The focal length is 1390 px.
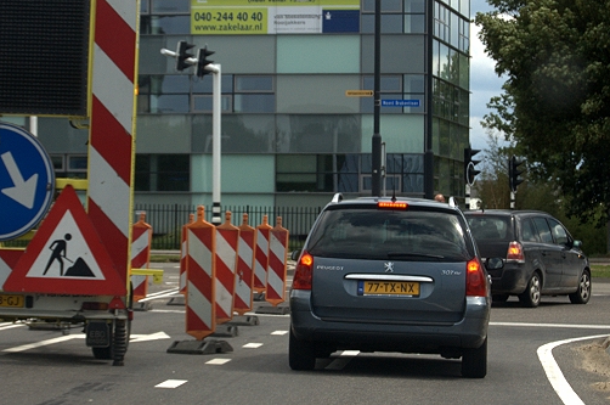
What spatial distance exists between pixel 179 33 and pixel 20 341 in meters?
37.2

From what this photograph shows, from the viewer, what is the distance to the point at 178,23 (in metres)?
50.7

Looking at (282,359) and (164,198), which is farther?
(164,198)

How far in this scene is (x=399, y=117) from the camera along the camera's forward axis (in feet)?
168

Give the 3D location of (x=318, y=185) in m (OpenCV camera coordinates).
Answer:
(0.51, -0.63, 51.13)

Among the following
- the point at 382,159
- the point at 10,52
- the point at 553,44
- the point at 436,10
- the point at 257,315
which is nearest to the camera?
the point at 10,52

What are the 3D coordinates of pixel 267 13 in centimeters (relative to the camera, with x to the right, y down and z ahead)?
(-135, -684, 5035)

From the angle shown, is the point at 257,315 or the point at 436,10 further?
the point at 436,10

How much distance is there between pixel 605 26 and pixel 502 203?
10600 millimetres

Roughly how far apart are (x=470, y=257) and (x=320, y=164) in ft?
127

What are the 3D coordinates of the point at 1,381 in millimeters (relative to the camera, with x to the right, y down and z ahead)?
(-2289, 1347, 10565)

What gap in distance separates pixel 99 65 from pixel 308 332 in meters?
2.91

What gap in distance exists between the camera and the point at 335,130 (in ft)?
167

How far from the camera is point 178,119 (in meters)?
51.6

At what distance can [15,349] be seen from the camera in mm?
13378

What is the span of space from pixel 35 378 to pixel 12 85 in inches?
101

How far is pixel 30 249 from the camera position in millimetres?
11365

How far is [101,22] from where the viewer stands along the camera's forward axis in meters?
11.7

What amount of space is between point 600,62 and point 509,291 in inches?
866

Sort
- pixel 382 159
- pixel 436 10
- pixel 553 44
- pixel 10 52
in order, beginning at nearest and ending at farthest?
pixel 10 52 < pixel 382 159 < pixel 553 44 < pixel 436 10

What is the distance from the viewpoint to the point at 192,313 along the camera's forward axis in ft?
45.1

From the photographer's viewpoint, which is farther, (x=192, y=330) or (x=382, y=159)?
(x=382, y=159)

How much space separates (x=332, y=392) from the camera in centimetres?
1080
